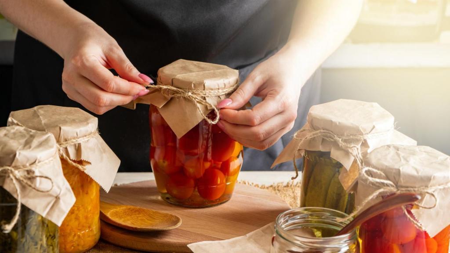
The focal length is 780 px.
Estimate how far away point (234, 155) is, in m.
0.817
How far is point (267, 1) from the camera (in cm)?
97.9
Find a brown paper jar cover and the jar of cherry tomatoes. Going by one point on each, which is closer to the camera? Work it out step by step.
Brown paper jar cover: pixel (70, 131), depth ≈ 70.0 cm
Jar of cherry tomatoes: pixel (191, 133), depth ≈ 78.3 cm
Comparison: 70.0 < 78.3
Closer: brown paper jar cover
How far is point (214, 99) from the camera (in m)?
0.766
